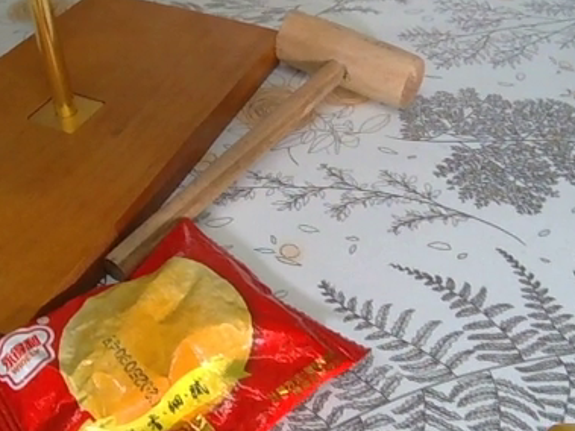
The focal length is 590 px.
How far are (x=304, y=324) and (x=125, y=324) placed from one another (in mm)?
57

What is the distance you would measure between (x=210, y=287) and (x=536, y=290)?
0.121 meters

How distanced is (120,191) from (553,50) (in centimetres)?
25.9

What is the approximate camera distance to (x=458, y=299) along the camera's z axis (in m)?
0.220

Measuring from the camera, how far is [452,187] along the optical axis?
26.3 centimetres

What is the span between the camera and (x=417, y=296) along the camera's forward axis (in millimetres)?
220

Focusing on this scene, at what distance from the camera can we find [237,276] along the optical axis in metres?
0.202

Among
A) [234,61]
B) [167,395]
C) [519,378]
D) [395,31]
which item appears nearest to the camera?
[167,395]

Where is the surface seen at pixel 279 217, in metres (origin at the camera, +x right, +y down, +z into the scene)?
(-0.004, 0.001, 0.245)

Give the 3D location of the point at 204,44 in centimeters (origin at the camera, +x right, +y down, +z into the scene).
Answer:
(-4.3, -8.8, 30.5)

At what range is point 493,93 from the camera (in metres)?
0.316

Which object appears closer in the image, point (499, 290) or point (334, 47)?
point (499, 290)

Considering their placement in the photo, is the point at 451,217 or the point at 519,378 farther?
the point at 451,217

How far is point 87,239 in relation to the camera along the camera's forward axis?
0.683ft

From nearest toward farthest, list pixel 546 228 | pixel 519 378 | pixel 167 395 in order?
1. pixel 167 395
2. pixel 519 378
3. pixel 546 228

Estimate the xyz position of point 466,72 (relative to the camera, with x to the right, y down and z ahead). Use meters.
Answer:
(0.095, -0.077, 0.329)

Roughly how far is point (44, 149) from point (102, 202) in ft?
0.143

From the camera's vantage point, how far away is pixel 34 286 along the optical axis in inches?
7.56

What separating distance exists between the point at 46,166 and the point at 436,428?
0.175 metres

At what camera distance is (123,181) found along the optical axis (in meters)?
0.231

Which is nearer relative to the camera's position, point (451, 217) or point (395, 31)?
point (451, 217)

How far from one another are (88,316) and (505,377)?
13.7 centimetres

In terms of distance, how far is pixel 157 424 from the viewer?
0.167 meters
